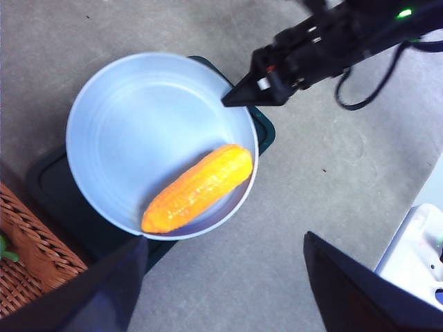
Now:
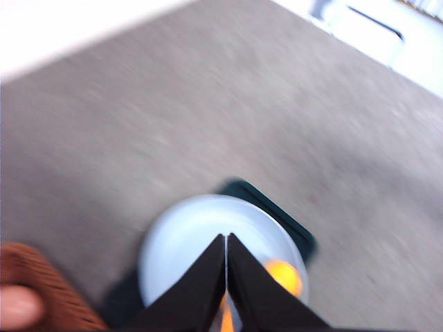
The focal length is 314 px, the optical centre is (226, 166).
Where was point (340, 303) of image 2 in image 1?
[290, 191]
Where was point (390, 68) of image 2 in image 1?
out of view
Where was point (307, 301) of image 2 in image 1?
[257, 187]
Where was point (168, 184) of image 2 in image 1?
[111, 51]
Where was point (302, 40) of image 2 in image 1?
out of view
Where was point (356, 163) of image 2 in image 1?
hidden
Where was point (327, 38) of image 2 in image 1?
out of view
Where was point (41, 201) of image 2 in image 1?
out of view
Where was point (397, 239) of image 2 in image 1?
[358, 134]
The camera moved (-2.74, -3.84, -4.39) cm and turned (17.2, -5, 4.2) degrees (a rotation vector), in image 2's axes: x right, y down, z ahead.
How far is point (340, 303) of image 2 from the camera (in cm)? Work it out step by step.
Same point in image 1: (290, 191)
Lens distortion: small
Without the rotation = (290, 191) rotated by (-17.2, 5, -4.2) degrees = (331, 287)
Disparity in y = 287 - 303 = -16 px
Pixels from centre = 287 - 166 = 121 px
Depth = (focal length * move down - pixels from centre * move ahead) / disparity = (314 * (-3.84) - 121 * (-4.39)) / (-16) = (-1205.76 - (-531.19)) / (-16) = -674.57 / (-16) = 42.2 cm
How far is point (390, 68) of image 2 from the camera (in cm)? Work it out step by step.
Same point in image 1: out of view, so can't triangulate
Depth by eye: about 77.8 cm
